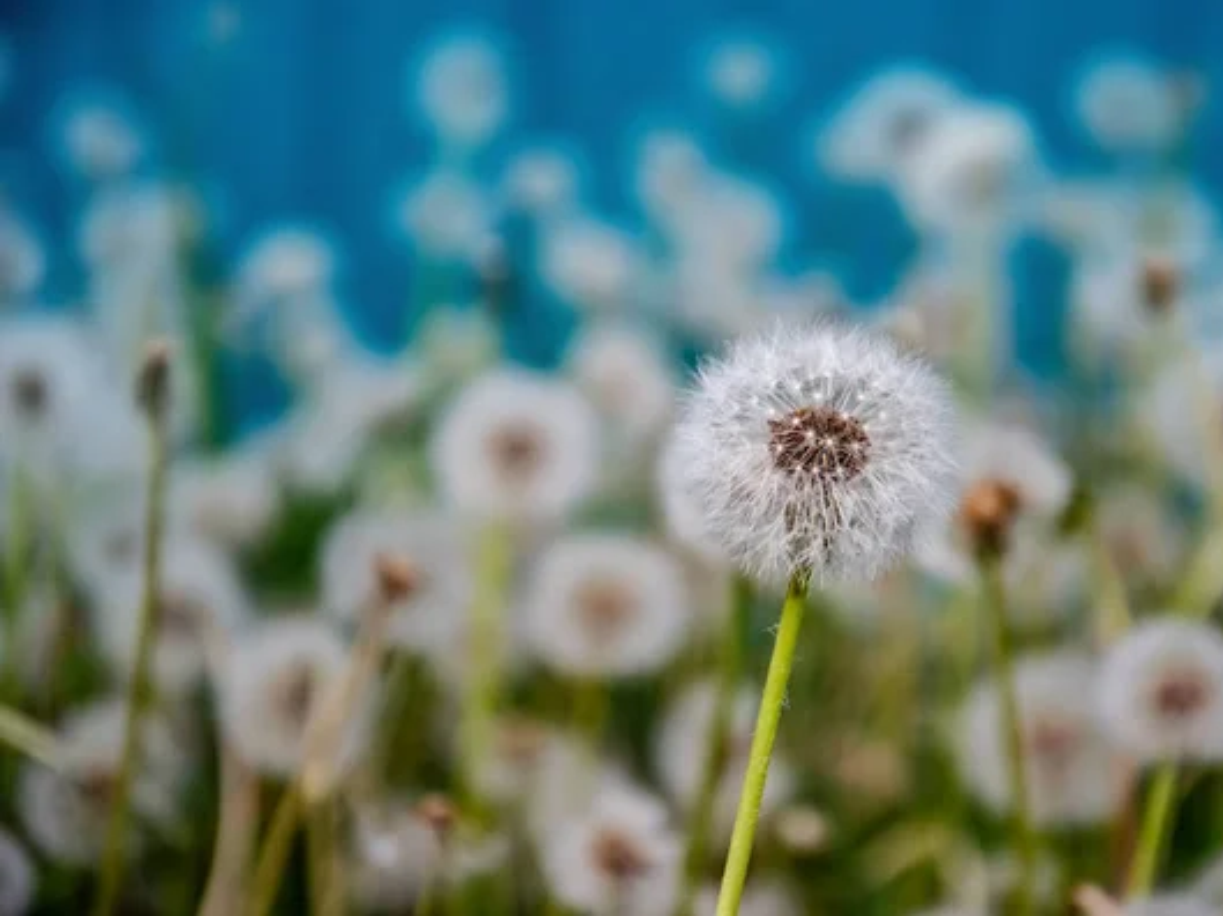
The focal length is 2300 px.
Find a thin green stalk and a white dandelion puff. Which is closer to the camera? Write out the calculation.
Thin green stalk: at (1154, 831), depth ≈ 51.2 cm
White dandelion puff: at (817, 452), depth ≈ 39.5 cm
Depths: 39.5 < 51.2
Closer: white dandelion puff
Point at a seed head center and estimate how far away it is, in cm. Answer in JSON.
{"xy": [819, 445], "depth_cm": 39.5}
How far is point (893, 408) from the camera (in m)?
0.406
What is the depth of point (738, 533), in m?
0.392
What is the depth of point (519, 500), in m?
0.662
